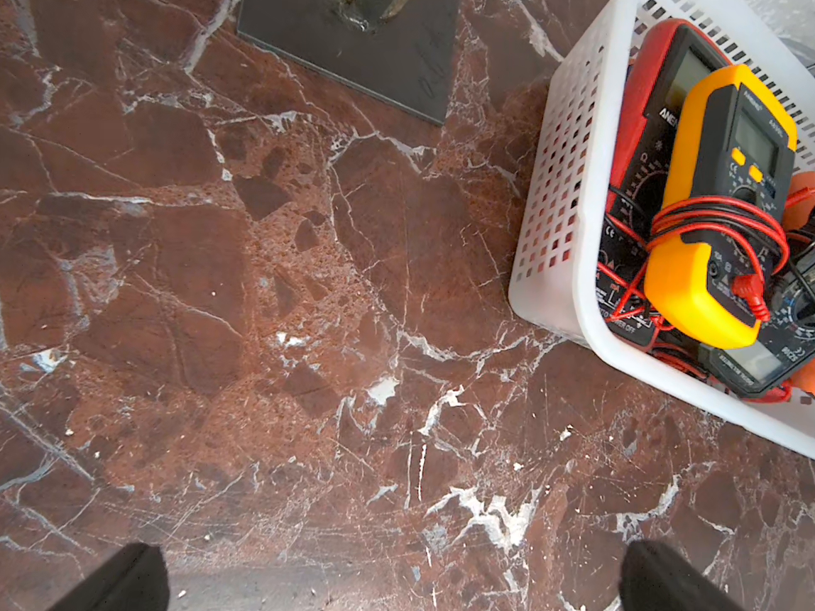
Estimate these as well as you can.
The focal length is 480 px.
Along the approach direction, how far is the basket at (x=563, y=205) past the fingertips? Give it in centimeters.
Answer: 22.3cm in the pointing direction.
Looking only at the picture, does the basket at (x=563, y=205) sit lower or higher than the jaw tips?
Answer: The basket at (x=563, y=205) is higher in the picture.
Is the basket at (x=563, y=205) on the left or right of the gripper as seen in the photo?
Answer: Right.
